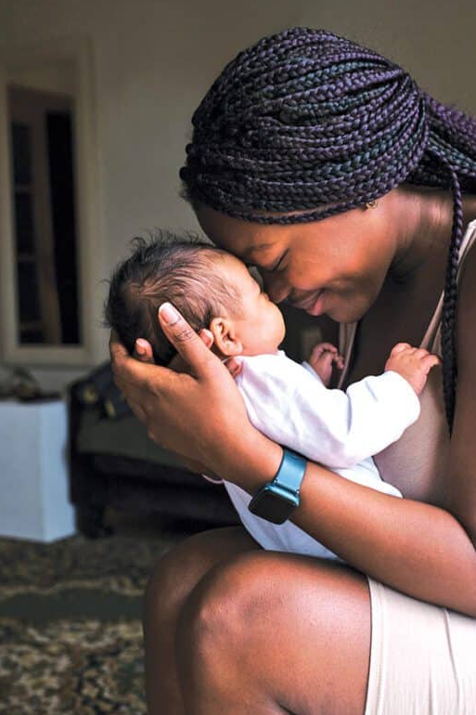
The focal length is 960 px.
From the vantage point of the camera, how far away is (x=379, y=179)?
1125 millimetres

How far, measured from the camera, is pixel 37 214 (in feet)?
17.3

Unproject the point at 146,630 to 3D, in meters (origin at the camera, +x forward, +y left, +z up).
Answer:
(1.26, 0.12, -0.35)

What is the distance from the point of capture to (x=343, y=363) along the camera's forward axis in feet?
4.68

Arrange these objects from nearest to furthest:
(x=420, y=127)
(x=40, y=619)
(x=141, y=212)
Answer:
1. (x=420, y=127)
2. (x=40, y=619)
3. (x=141, y=212)

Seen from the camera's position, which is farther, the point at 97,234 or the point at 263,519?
the point at 97,234

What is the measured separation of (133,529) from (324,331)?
9.14 feet

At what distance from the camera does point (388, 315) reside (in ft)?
4.38

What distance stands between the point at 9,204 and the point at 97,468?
206 cm

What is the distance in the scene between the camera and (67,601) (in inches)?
127

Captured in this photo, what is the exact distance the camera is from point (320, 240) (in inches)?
46.1

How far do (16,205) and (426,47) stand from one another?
2.54 meters

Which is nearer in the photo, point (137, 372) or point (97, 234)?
point (137, 372)

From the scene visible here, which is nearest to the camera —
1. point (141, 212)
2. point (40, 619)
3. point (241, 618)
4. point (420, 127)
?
point (241, 618)

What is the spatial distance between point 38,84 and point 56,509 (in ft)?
7.97

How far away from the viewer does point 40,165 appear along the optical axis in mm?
5241

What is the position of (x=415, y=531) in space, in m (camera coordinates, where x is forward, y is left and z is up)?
(0.99, -0.18, -0.18)

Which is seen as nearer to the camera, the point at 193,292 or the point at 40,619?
the point at 193,292

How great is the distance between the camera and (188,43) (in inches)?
186

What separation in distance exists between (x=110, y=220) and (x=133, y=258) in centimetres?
378

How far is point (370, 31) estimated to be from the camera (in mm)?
1318

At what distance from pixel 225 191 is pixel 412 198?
0.25m

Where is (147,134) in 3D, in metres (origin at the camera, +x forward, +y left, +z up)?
(4.90, 0.46, 1.14)
